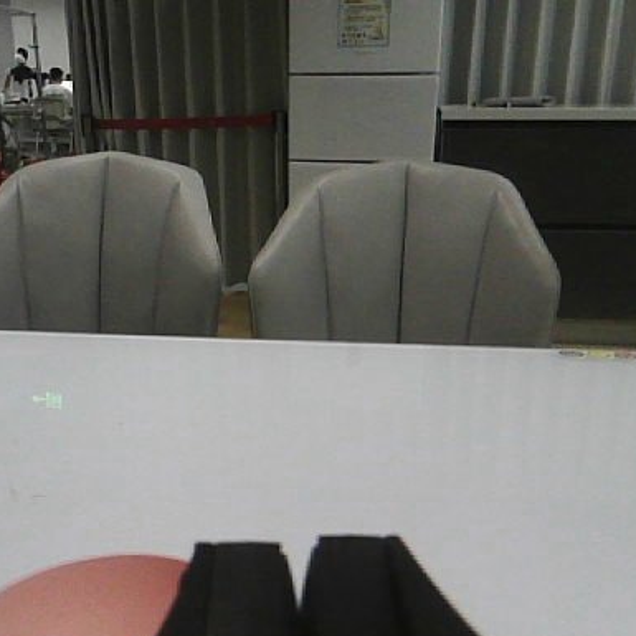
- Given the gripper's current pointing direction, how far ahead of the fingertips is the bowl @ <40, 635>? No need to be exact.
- 22 centimetres in the pointing direction.
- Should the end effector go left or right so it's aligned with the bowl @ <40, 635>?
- Left.
